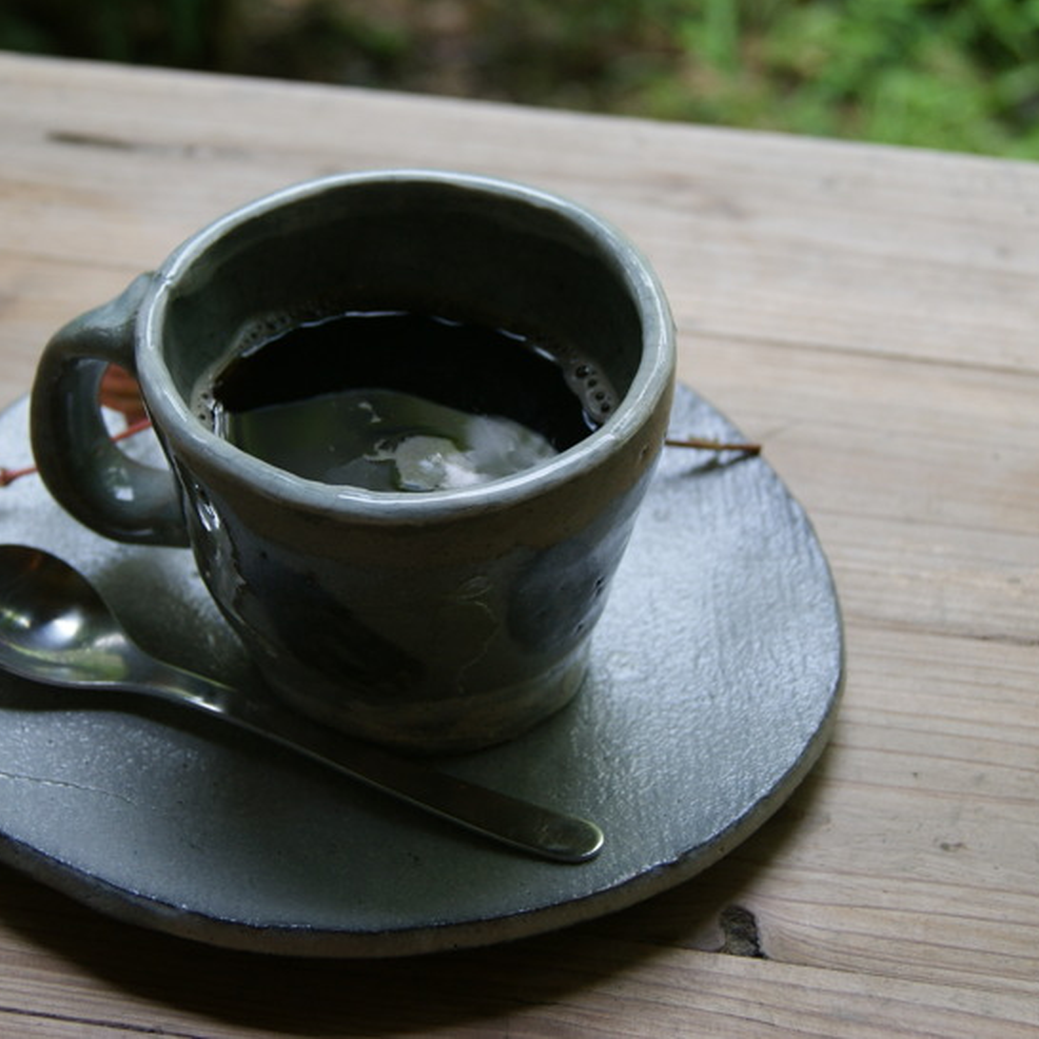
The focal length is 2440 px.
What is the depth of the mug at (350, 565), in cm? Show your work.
Edge pixels: (29, 436), (666, 436)
Real size ≈ 12.3 cm
Apparent size = 666 - 29 = 637 px
Depth = focal length * real size / apparent size = 2440 * 12.3 / 637 = 47.1 cm
